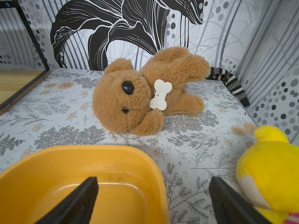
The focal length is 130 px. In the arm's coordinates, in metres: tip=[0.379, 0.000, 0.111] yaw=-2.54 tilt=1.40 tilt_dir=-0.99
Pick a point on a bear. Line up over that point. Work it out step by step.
Bear: pixel (119, 108)
Spot straight below the gripper: (148, 221)
Gap right in the picture ~ -0.054 m
Gap up in the picture ~ 0.119 m
Picture right, in the arm's axes = (cos(yaw), sin(yaw)) = (cos(-2.54), sin(-2.54)) = (-0.824, -0.566)
Picture up, in the arm's axes = (-sin(yaw), cos(yaw)) = (0.566, -0.824)
Move = gap right * picture right + gap up * picture up = -0.054 * (-0.824, -0.566) + 0.119 * (0.566, -0.824) = (0.112, -0.067) m
Goal = tip + move = (0.379, 0.000) + (0.112, -0.067) = (0.491, -0.067) m
Length of the move = sqrt(0.112**2 + (-0.067)**2) = 0.131 m
Lined up before the move (within 0.02 m)? 0.131 >= 0.02, so no
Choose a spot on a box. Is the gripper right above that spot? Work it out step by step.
Box: pixel (53, 171)
Spot straight below the gripper: (148, 221)
Gap right in the picture ~ -0.119 m
Gap up in the picture ~ 0.037 m
Picture right, in the arm's axes = (cos(yaw), sin(yaw)) = (cos(-2.54), sin(-2.54)) = (-0.824, -0.566)
Picture up, in the arm's axes = (-sin(yaw), cos(yaw)) = (0.566, -0.824)
Move = gap right * picture right + gap up * picture up = -0.119 * (-0.824, -0.566) + 0.037 * (0.566, -0.824) = (0.119, 0.037) m
Goal = tip + move = (0.379, 0.000) + (0.119, 0.037) = (0.498, 0.037) m
Length of the move = sqrt(0.119**2 + 0.037**2) = 0.125 m
Lined up (within 0.02 m)? 0.125 >= 0.02, so no
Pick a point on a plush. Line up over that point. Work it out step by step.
Plush: pixel (286, 174)
Spot straight below the gripper: (148, 221)
Gap right in the picture ~ 0.143 m
Gap up in the picture ~ 0.024 m
Picture right, in the arm's axes = (cos(yaw), sin(yaw)) = (cos(-2.54), sin(-2.54)) = (-0.824, -0.566)
Picture up, in the arm's axes = (-sin(yaw), cos(yaw)) = (0.566, -0.824)
Move = gap right * picture right + gap up * picture up = 0.143 * (-0.824, -0.566) + 0.024 * (0.566, -0.824) = (-0.104, -0.101) m
Goal = tip + move = (0.379, 0.000) + (-0.104, -0.101) = (0.275, -0.101) m
Length of the move = sqrt((-0.104)**2 + (-0.101)**2) = 0.145 m
Lined up before the move (within 0.02 m)? 0.145 >= 0.02, so no
